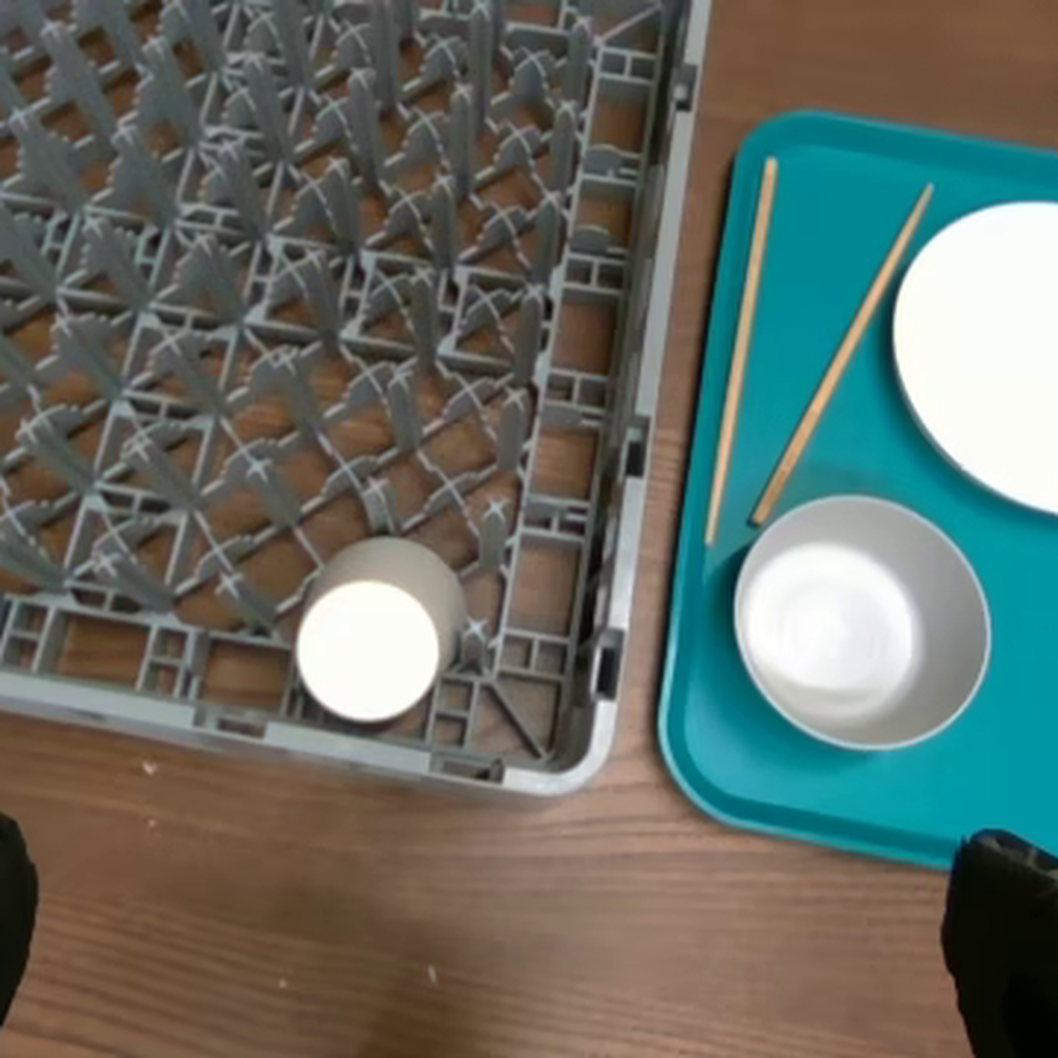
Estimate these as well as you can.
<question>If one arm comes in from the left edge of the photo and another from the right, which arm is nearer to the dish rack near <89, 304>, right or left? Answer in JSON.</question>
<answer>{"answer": "left"}</answer>
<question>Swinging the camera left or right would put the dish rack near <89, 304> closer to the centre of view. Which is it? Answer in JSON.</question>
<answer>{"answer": "left"}</answer>
